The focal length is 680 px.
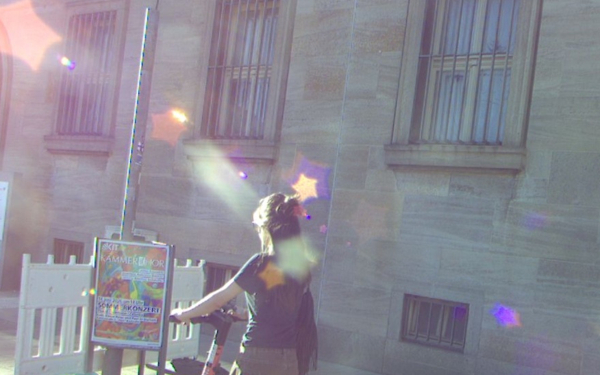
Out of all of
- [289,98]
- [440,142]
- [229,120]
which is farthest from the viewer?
[229,120]

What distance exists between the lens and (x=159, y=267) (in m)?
5.94

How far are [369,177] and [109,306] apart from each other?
3498 mm

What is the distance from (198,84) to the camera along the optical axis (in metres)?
10.0

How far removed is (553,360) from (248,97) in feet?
17.7

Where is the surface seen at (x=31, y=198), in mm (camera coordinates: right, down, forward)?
(-4585, 222, 12332)

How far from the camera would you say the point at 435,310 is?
25.0ft

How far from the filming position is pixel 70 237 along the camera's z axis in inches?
452

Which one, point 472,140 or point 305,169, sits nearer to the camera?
point 472,140

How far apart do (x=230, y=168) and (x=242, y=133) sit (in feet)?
1.64

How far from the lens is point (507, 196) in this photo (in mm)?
7029

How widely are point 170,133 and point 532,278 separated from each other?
5.84m

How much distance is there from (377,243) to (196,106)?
3.58 meters

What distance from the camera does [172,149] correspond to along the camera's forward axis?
10.3 m

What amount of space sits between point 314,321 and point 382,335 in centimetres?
471

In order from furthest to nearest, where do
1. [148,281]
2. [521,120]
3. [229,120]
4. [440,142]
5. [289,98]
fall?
[229,120] → [289,98] → [440,142] → [521,120] → [148,281]

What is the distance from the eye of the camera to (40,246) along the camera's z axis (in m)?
12.0

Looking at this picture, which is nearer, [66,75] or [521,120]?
[521,120]

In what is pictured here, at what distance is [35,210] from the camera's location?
12.1 m

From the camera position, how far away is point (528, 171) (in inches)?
273

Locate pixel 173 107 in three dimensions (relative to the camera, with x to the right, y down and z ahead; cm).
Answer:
(-182, -110, 1040)

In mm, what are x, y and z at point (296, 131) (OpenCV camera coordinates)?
(-14, -674, 8905)

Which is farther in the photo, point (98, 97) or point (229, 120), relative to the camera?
point (98, 97)
